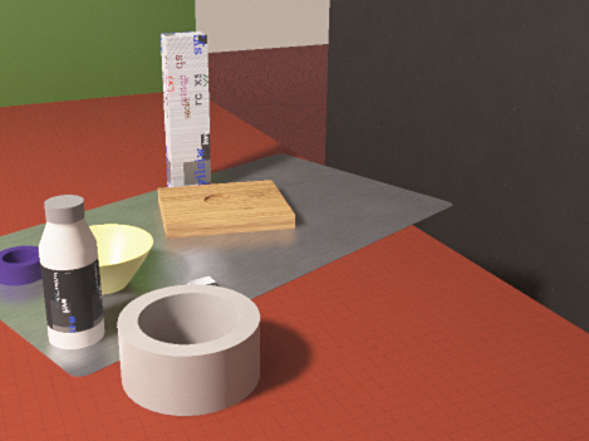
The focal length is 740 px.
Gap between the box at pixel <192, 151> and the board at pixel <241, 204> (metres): 0.015 m
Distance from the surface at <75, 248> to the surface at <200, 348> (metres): 0.135 m
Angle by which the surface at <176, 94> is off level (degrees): 90°
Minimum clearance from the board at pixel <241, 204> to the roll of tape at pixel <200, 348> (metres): 0.205 m
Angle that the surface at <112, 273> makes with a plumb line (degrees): 30°
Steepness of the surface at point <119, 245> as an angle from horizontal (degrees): 57°
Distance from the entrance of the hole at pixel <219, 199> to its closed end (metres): 0.004 m
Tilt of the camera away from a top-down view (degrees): 68°
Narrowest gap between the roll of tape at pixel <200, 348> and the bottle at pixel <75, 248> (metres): 0.040 m
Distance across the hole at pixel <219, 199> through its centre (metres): 0.036 m
